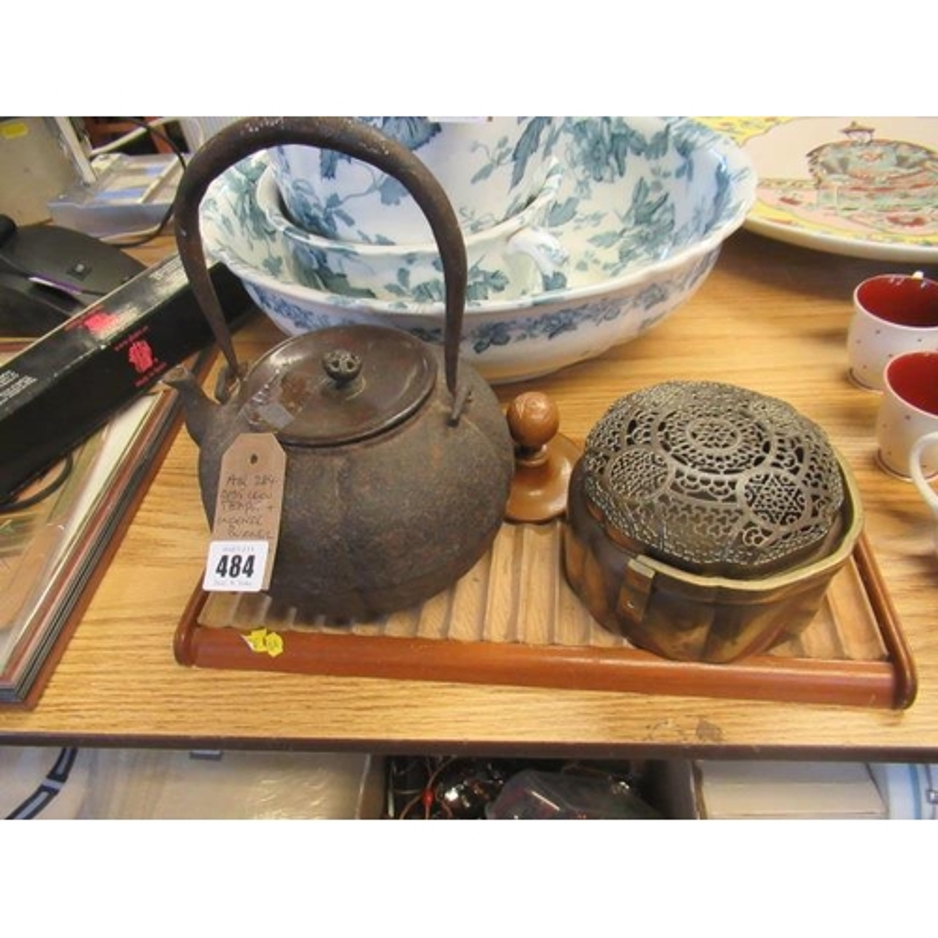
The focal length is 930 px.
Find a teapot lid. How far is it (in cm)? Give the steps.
Pixel: (338, 385)
Edges: (242, 404), (436, 366)
Size in pixels = sqrt((436 - 242)^2 + (404 - 366)^2) = 198 px
Physical size: about 10.0 cm
Depth = focal length * physical size / size in pixels = 930 * 10.0 / 198 = 47.0 cm
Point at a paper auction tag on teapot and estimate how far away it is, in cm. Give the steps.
Pixel: (246, 514)
Edges: (233, 591), (261, 434)
Size in pixels = sqrt((261 - 233)^2 + (591 - 434)^2) = 159 px
Physical size: about 7.9 cm
Depth = focal length * physical size / size in pixels = 930 * 7.9 / 159 = 46.2 cm
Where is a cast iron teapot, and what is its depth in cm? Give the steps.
Pixel: (355, 413)
Edges: (272, 121), (408, 605)
Size in pixels = sqrt((408 - 272)^2 + (605 - 121)^2) = 503 px
Physical size: about 25.2 cm
Depth = focal length * physical size / size in pixels = 930 * 25.2 / 503 = 46.6 cm
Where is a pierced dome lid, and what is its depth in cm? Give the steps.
Pixel: (713, 479)
Edges: (584, 451), (841, 505)
Size in pixels = sqrt((841 - 584)^2 + (505 - 451)^2) = 263 px
Physical size: about 13.1 cm
Depth = focal length * physical size / size in pixels = 930 * 13.1 / 263 = 46.3 cm
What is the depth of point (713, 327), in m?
0.733
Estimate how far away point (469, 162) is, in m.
0.582
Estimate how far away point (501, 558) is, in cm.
55.3
